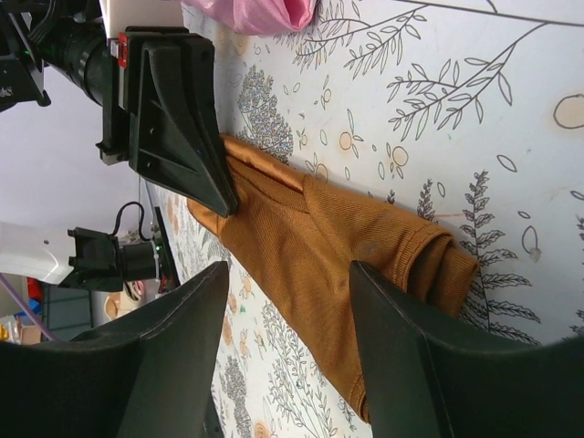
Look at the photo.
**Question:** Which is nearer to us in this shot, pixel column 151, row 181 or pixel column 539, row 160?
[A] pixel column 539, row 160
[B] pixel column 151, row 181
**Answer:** A

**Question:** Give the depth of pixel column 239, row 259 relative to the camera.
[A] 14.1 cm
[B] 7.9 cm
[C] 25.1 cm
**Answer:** C

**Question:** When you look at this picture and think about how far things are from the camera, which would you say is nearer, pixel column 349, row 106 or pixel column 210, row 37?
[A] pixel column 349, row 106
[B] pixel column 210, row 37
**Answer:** A

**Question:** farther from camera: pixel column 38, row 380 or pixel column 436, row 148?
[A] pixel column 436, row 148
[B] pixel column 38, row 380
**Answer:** A

